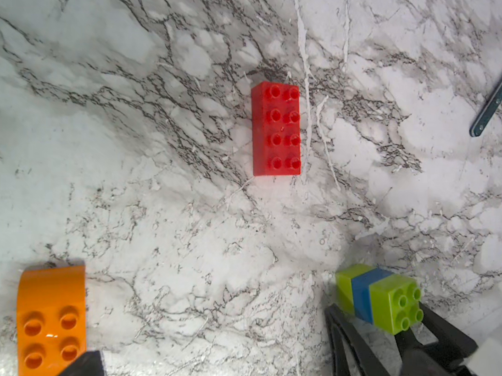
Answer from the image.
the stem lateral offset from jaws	9.7 cm right
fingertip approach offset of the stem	11.0 cm
